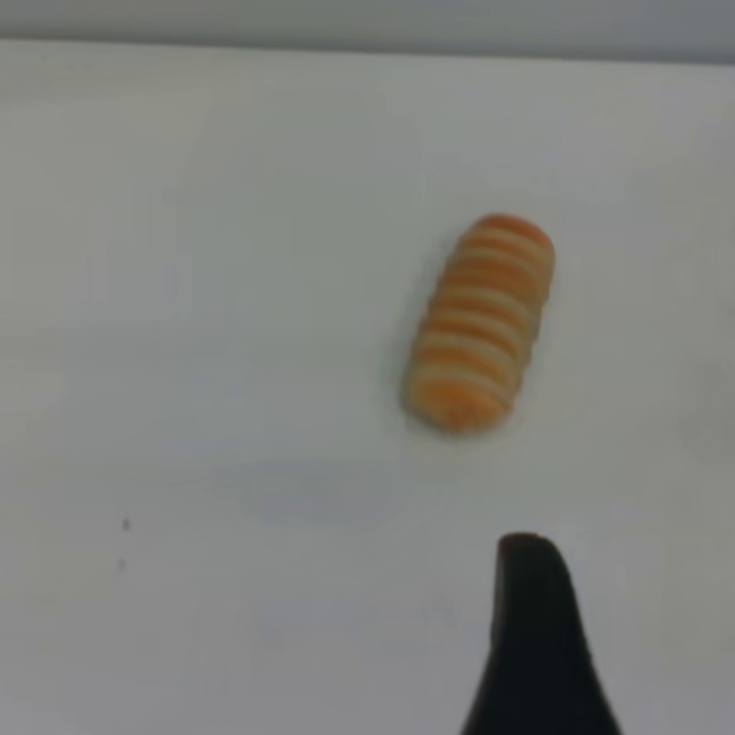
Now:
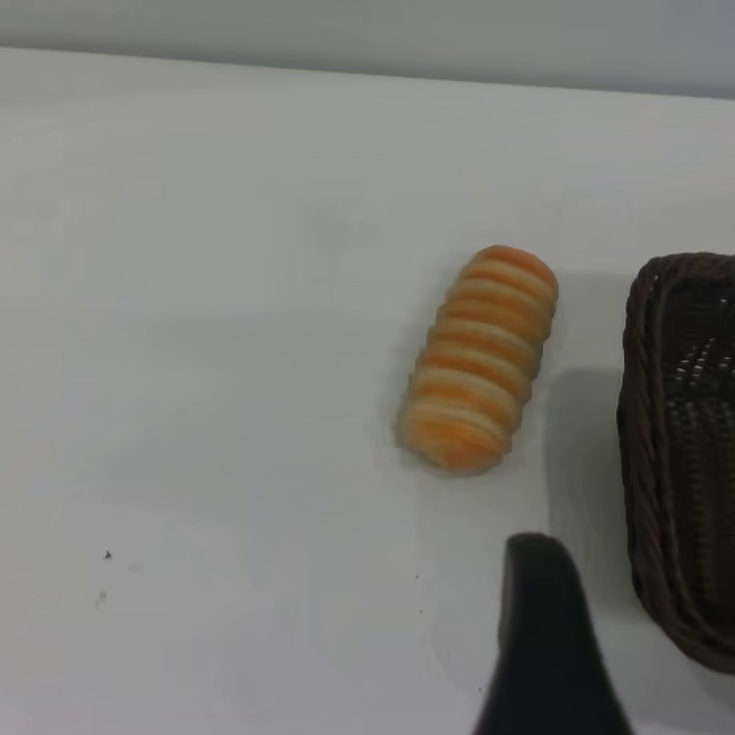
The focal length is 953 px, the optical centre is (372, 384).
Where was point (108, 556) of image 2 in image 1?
[124, 524]
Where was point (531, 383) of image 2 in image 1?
[531, 345]
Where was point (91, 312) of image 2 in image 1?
[98, 291]
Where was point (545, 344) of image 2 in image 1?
[543, 307]
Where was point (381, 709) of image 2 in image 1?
[394, 662]
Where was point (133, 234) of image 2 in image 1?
[136, 214]
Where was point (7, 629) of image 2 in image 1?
[29, 596]
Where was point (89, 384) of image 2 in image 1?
[100, 360]
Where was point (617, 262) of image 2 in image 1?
[613, 226]
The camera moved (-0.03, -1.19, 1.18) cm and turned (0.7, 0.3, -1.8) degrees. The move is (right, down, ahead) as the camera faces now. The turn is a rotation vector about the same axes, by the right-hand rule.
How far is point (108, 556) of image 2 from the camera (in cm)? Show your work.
In image 1: (124, 524)
Lens distortion: small
With the camera's turn undone = (124, 524) rotated by (-0.7, -0.3, 1.8) degrees = (114, 528)
Disparity in y = 528 − 556 = -28 px
Pixels from centre = 528 − 384 = 144 px
Depth = (focal length × move down − pixels from centre × move ahead) / disparity = (953 × (-1.19) − 144 × 1.18) / (-28) = (-1134.07 − 169.92) / (-28) = -1303.99 / (-28) = 46.6 cm
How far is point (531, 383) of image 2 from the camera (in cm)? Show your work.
In image 1: (531, 345)
Lens distortion: small
With the camera's turn undone = (531, 345) rotated by (-0.7, -0.3, 1.8) degrees = (527, 362)
Disparity in y = 362 − 383 = -21 px
Pixels from centre = 362 − 384 = -22 px
Depth = (focal length × move down − pixels from centre × move ahead) / disparity = (953 × (-1.19) − (-22) × 1.18) / (-21) = (-1134.07 − (-25.96)) / (-21) = -1108.11 / (-21) = 52.8 cm
